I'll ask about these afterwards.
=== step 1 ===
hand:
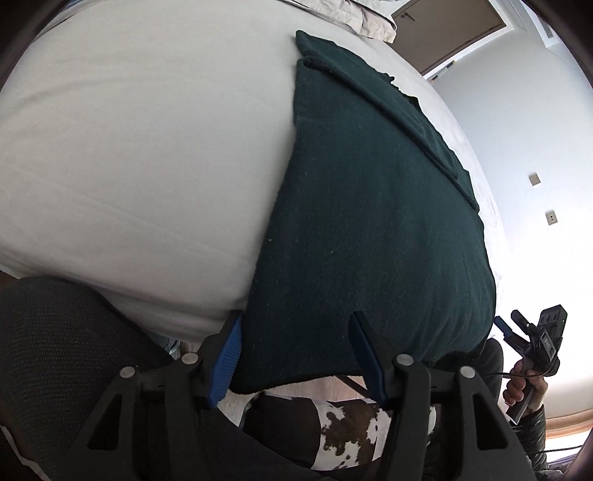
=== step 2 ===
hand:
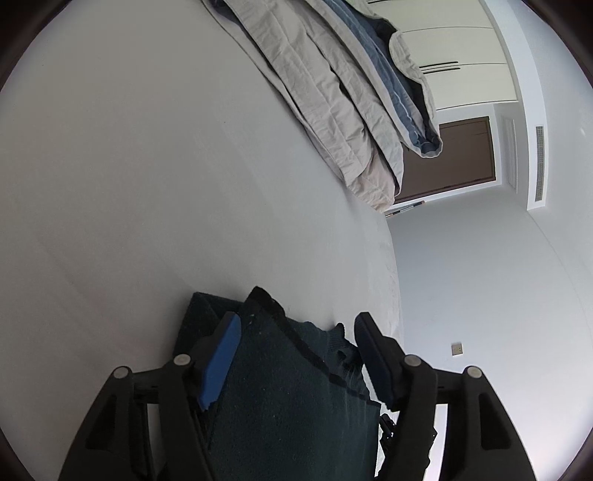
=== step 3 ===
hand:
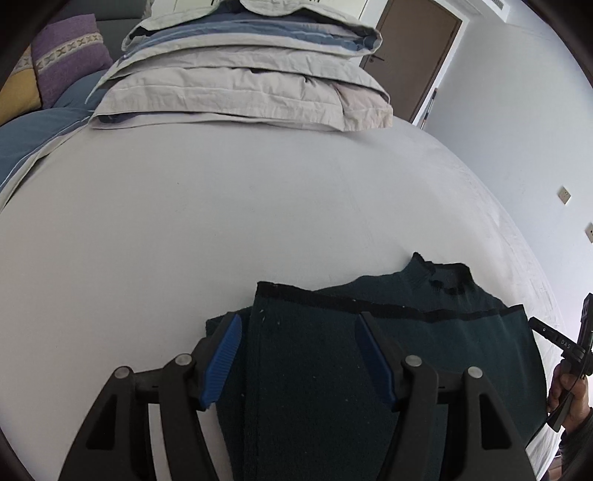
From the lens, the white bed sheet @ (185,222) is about 0.194 meters away.
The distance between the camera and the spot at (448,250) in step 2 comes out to 1.844 meters.
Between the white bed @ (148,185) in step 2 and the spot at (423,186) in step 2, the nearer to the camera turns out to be the white bed @ (148,185) in step 2.
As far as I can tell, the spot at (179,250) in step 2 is 0.128 meters from the camera.
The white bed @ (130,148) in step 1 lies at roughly 0.083 meters from the camera.
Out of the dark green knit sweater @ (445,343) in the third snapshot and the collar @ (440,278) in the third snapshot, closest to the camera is the dark green knit sweater.
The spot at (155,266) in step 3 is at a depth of 0.157 meters.
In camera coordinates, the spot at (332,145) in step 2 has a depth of 0.422 meters.
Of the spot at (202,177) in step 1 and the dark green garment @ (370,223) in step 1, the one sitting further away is the dark green garment @ (370,223) in step 1.
